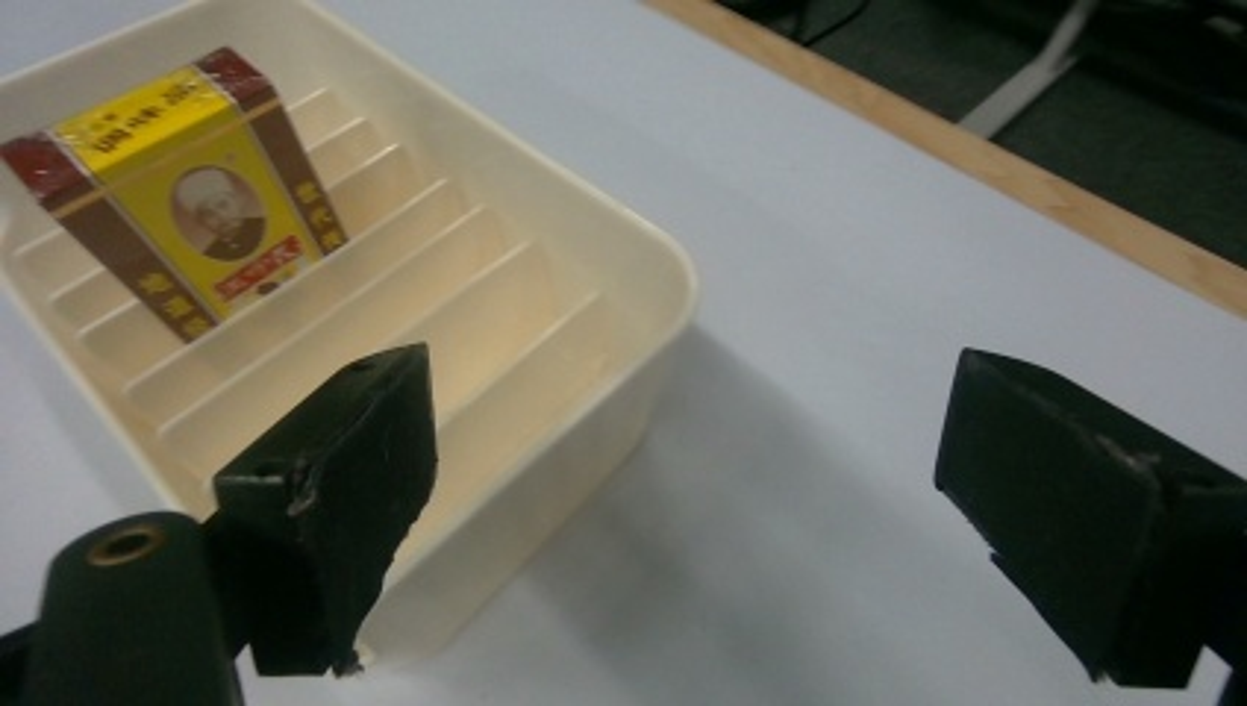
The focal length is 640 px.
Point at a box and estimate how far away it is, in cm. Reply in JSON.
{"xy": [172, 175], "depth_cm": 15.8}
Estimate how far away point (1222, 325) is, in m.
0.284
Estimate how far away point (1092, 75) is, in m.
1.436
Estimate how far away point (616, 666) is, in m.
0.206
